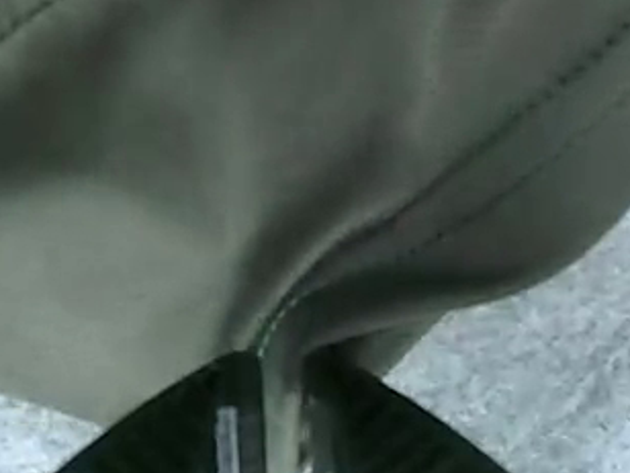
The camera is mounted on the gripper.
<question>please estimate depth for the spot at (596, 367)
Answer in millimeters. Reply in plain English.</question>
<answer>The estimated depth of the spot at (596, 367) from the camera is 187 mm.</answer>
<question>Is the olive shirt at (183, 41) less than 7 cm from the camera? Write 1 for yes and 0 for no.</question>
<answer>0</answer>
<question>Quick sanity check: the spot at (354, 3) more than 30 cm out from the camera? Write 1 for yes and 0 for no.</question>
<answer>0</answer>
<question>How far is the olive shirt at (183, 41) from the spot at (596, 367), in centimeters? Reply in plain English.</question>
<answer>The actual distance between the olive shirt at (183, 41) and the spot at (596, 367) is close to 11.6 cm.</answer>
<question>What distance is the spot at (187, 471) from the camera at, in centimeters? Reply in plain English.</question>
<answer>Relative to the camera, the spot at (187, 471) sits at a depth of 10.5 cm.</answer>
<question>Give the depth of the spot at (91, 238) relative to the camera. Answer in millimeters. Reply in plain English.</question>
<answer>The camera is separated from the spot at (91, 238) by 127 mm.</answer>
